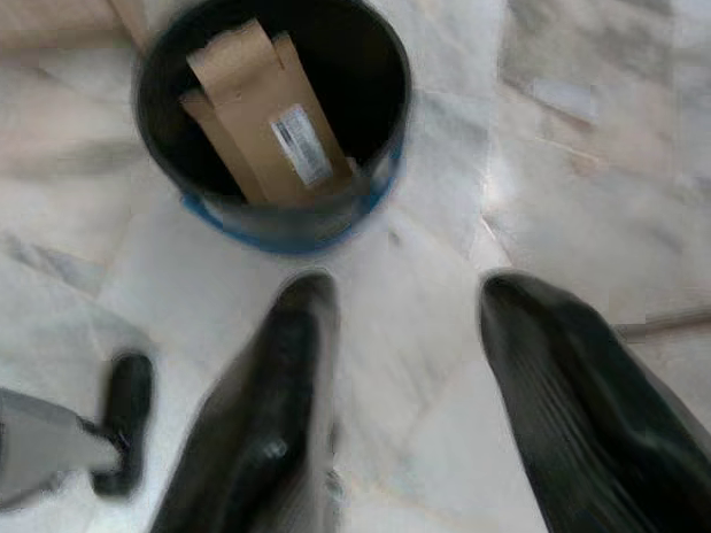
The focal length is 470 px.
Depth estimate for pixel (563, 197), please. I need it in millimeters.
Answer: Depth: 801 mm.
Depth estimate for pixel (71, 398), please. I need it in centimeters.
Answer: Close to 66.3 cm.
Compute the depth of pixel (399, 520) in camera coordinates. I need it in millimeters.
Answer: About 665 mm.
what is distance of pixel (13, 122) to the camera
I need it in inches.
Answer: It's 31.4 in away.
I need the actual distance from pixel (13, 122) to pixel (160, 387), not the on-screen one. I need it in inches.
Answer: I'd say 21.3 in.
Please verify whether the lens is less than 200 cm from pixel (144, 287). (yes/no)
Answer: Yes
